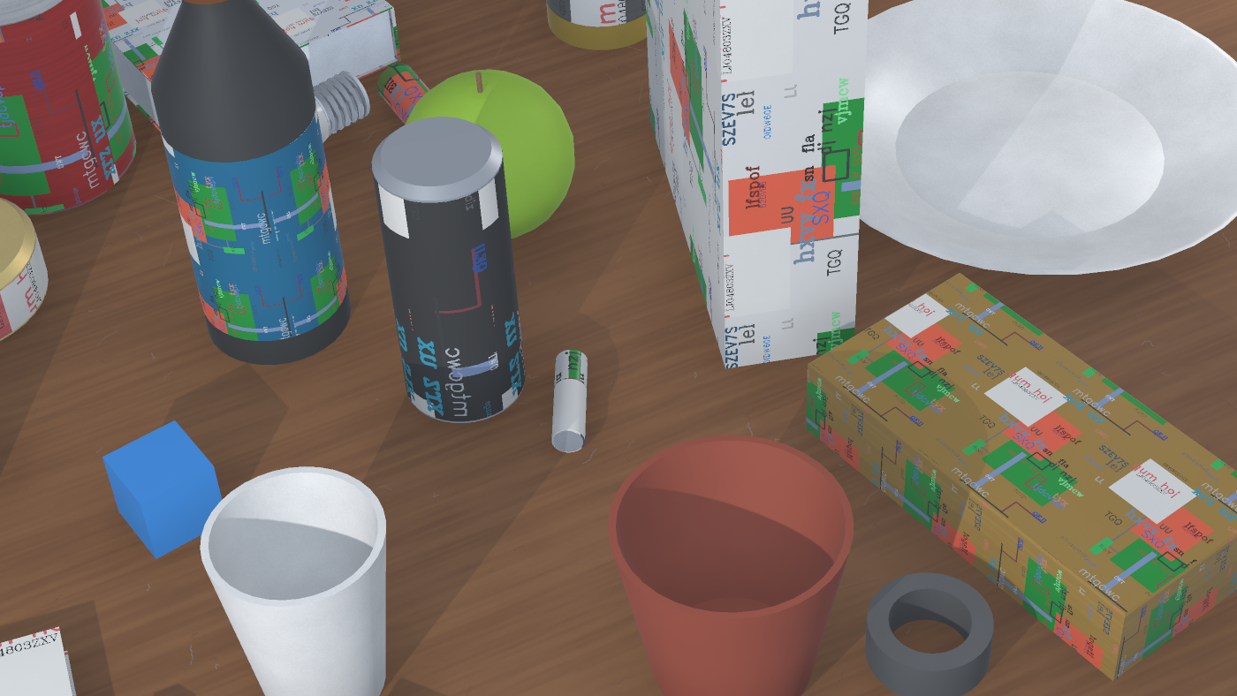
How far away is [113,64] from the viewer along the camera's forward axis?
1065 mm

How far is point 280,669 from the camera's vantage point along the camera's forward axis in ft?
2.679

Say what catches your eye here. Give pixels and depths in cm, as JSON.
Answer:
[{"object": "box", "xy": [1034, 471], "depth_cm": 87.3}, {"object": "block", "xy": [163, 487], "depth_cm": 89.6}]

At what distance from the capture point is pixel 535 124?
3.302 ft

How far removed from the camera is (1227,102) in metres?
1.073

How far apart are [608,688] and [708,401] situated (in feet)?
0.530

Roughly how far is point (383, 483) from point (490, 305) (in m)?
0.092

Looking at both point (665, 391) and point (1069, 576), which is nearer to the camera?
point (1069, 576)

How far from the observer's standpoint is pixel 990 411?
2.947 feet

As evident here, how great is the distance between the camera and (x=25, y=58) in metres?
1.011

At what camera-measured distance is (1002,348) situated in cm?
92.4

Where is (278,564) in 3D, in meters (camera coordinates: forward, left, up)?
(0.850, 0.131, -0.084)

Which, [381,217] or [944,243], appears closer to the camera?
[381,217]

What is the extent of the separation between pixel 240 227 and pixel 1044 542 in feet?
1.184

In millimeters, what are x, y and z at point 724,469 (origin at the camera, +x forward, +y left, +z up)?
(845, -41, -47)

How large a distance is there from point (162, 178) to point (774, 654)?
17.88 inches

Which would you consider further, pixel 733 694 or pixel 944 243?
pixel 944 243

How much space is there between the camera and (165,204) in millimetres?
1081
